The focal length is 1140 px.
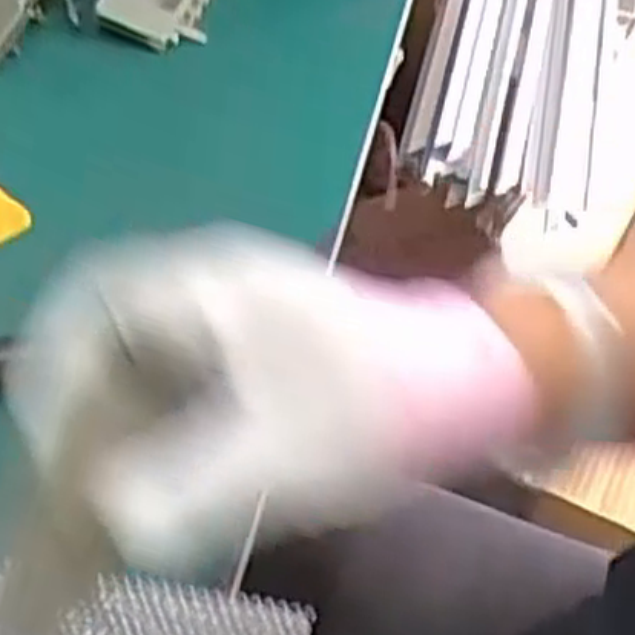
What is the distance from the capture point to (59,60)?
1.943 feet

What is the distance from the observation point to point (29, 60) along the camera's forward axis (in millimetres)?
586

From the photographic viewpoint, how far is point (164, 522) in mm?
320

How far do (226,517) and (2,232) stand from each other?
0.817 ft

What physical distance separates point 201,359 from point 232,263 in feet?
0.11

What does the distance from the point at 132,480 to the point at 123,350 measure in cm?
3.9

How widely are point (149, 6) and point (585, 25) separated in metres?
0.73

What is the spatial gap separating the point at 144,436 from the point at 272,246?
2.73 inches

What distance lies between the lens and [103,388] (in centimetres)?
29.9

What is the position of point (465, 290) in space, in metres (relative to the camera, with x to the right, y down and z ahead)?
(0.047, -0.008, 0.364)

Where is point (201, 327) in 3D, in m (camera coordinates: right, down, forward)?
(-0.033, 0.003, 0.323)

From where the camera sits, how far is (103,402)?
0.978 ft

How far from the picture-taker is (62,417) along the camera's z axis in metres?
0.29

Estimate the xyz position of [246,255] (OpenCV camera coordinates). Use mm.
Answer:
(-21, -18, 339)

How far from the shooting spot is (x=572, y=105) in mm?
1319

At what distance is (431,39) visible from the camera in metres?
1.02

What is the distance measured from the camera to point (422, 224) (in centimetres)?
120.1
